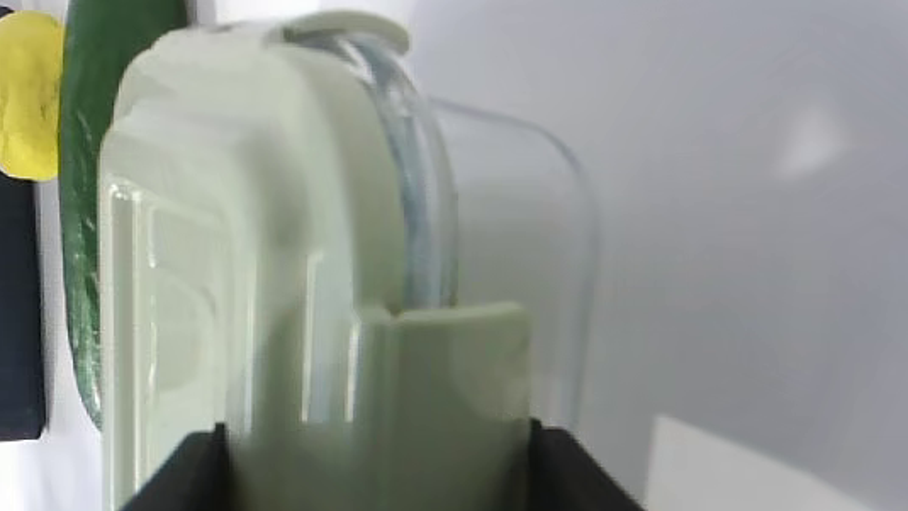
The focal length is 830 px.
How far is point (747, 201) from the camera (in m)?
0.12
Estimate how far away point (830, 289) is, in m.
0.11
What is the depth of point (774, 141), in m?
0.11
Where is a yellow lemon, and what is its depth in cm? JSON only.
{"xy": [21, 63], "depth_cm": 33.5}
